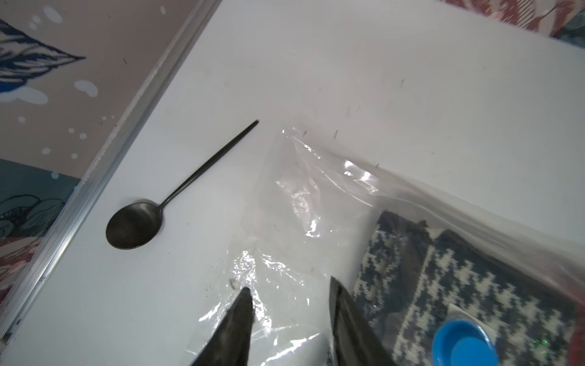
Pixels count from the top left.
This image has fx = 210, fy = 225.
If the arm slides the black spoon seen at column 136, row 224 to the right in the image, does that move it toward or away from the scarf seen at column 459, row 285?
toward
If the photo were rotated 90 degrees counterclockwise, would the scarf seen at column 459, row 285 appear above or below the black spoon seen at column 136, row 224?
above
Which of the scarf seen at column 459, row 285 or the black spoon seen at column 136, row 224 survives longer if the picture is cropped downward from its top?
the scarf
